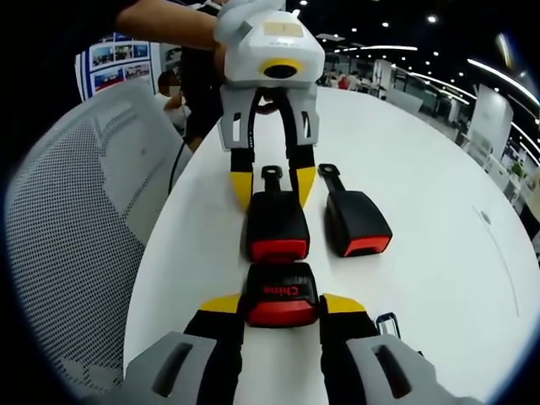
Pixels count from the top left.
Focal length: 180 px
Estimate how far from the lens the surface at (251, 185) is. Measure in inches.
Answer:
About 6.8 in
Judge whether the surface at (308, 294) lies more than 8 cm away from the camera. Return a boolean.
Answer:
True
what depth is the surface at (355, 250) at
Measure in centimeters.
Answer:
About 15.1 cm
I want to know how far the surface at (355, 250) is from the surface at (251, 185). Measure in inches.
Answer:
About 4.6 in
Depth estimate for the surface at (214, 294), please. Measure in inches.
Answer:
About 5.4 in
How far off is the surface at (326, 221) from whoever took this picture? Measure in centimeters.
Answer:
About 19.6 cm
